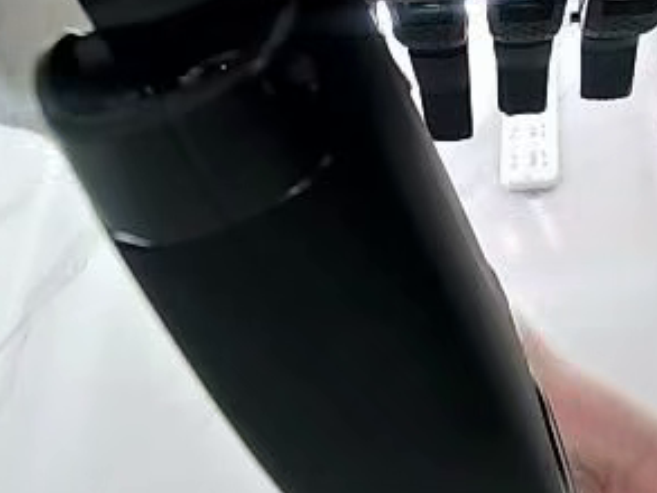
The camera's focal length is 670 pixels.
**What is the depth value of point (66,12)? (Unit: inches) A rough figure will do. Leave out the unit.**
14

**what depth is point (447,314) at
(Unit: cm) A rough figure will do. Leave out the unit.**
6

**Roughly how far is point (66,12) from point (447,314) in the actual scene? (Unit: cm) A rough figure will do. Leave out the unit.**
34

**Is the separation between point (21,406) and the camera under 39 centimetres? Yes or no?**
no

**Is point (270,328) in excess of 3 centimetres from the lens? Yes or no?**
yes

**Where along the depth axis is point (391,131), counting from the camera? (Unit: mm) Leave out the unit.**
57

